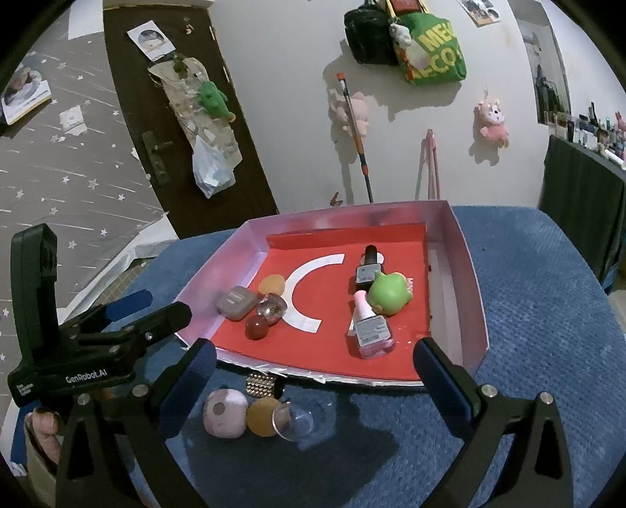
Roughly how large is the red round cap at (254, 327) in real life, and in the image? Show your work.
Actual size ≈ 2.7 cm
Opposite edges: (244, 326), (268, 329)
Size in pixels = √((268 − 244)² + (329 − 326)²) = 24 px
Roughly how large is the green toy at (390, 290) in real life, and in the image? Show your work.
Actual size ≈ 4.3 cm
Opposite edges: (390, 273), (390, 316)
Size in pixels = 316 − 273 = 43 px
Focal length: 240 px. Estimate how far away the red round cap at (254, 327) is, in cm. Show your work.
Distance = focal length × actual size ÷ size in pixels = 240 × 2.7 ÷ 24 = 27.0 cm
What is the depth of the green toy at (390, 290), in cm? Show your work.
Distance = focal length × actual size ÷ size in pixels = 240 × 4.3 ÷ 43 = 24.0 cm
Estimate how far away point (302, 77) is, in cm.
100.4
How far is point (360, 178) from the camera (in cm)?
133.6
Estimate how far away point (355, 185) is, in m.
1.377
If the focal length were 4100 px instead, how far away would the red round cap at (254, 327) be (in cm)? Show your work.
Distance = focal length × actual size ÷ size in pixels = 4100 × 2.7 ÷ 24 = 461.2 cm
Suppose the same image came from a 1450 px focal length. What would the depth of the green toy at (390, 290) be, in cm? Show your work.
Distance = focal length × actual size ÷ size in pixels = 1450 × 4.3 ÷ 43 = 145.0 cm
